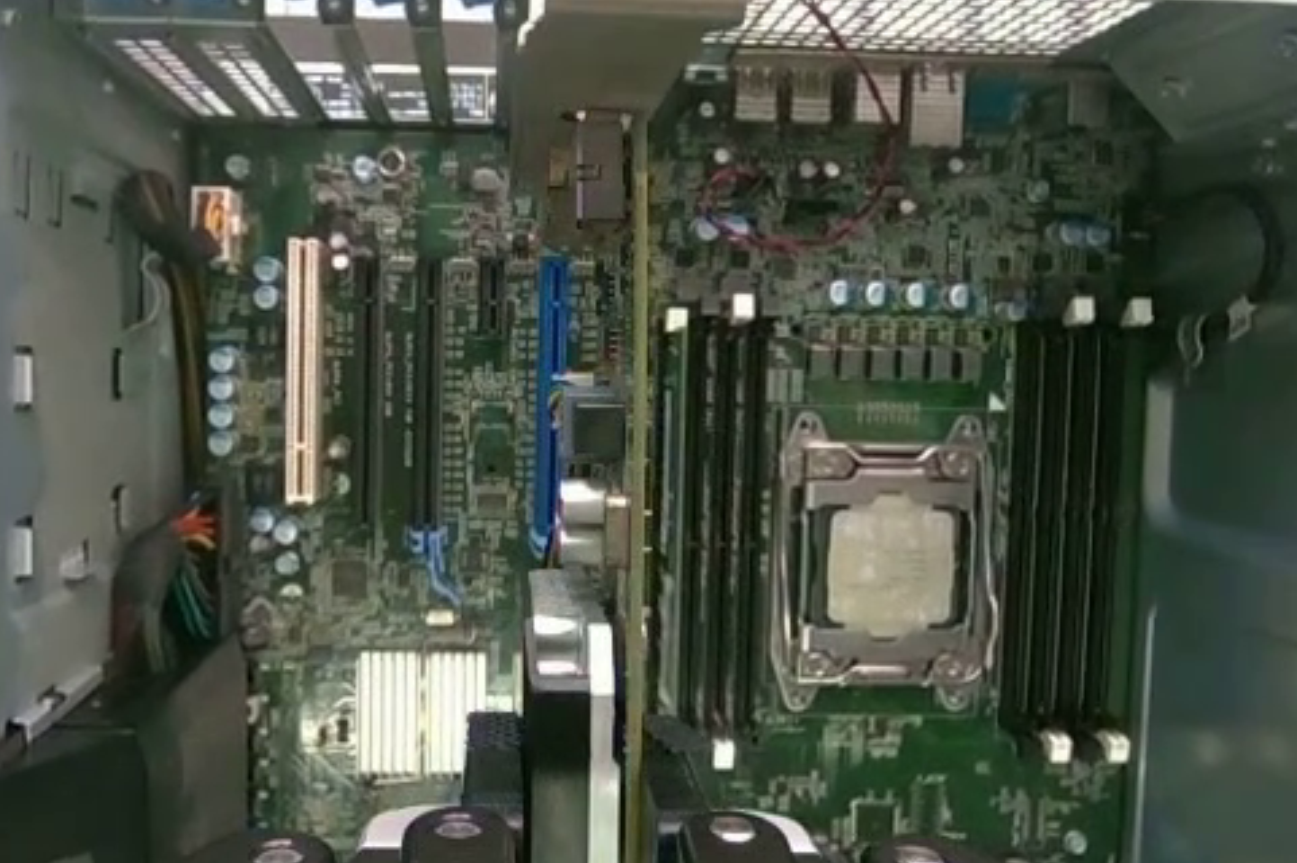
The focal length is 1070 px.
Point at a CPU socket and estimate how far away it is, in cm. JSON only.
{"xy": [885, 583], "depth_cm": 35.9}
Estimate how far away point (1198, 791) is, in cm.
33.7
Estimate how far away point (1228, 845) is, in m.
0.322
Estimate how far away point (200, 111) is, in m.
0.329
